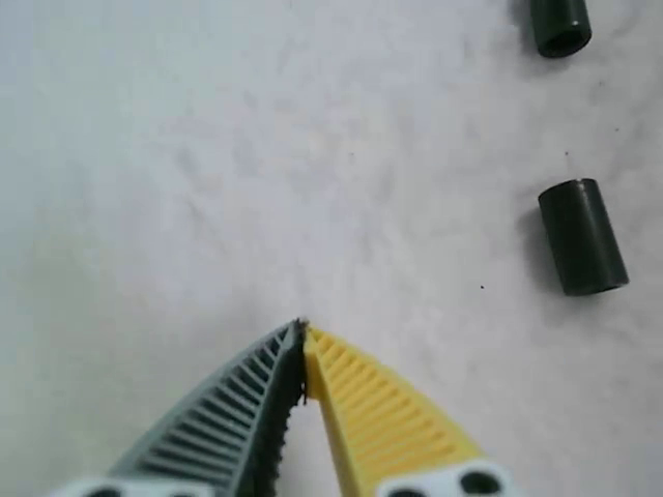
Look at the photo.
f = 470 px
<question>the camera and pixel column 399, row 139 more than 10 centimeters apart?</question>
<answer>Yes.</answer>
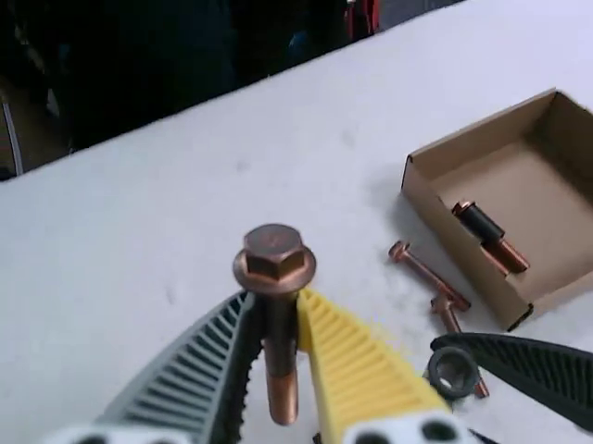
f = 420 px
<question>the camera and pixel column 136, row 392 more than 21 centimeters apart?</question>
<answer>No.</answer>
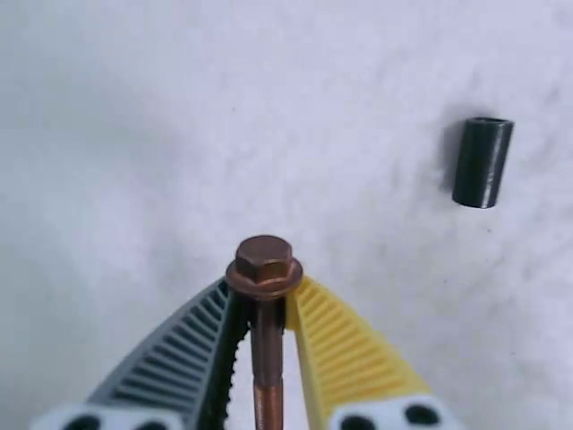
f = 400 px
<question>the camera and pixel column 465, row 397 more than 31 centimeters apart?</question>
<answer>No.</answer>
